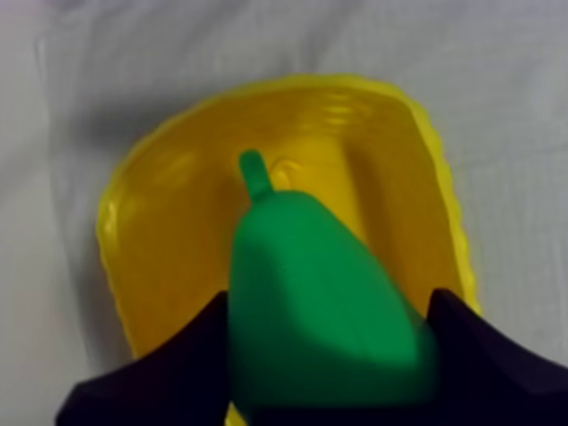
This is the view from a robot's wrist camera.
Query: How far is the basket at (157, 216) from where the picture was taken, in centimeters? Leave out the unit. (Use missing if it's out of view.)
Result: 28.0
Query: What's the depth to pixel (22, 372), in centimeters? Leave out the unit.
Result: 29.5
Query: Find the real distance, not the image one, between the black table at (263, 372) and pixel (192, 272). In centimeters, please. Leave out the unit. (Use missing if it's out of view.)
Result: missing
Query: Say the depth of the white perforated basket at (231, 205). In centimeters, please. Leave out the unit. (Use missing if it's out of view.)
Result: missing
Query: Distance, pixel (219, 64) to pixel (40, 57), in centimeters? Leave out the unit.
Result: 19.7
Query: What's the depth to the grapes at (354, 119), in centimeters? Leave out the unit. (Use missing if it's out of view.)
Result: missing
